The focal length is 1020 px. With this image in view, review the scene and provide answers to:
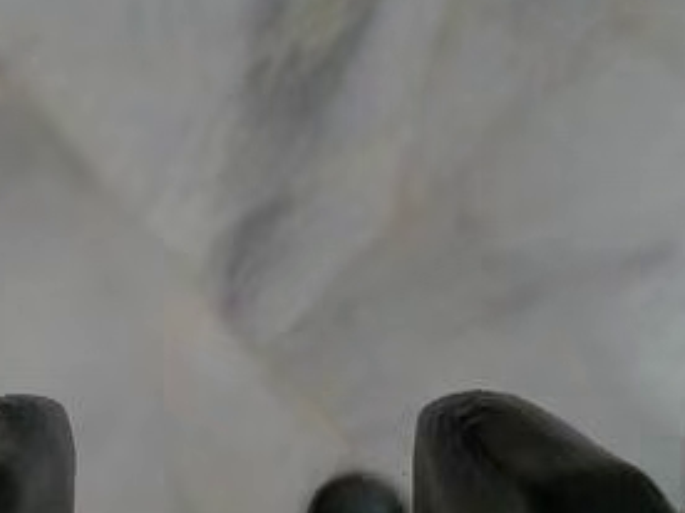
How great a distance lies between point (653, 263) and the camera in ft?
2.200

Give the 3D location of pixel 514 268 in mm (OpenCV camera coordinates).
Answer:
(107, 9, 666)

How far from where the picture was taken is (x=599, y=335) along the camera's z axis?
664 mm

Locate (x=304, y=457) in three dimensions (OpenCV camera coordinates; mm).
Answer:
(-25, 130, 645)

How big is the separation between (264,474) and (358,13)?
12.10 inches

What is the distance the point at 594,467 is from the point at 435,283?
0.585m

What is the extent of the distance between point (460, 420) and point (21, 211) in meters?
0.603

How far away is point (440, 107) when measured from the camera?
2.215 ft

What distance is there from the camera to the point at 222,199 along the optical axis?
0.661m

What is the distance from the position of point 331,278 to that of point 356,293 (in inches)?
0.74

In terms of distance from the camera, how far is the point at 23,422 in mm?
84

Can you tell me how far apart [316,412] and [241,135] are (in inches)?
7.43

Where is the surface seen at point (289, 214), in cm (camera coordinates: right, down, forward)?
(-3.6, -2.7, 66.3)

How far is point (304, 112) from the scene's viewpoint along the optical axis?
671 mm

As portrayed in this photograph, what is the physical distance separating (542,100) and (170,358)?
29.0 centimetres

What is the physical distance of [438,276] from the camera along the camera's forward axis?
2.176ft

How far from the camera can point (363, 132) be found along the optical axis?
67.1 centimetres

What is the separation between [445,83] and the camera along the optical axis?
67.7cm
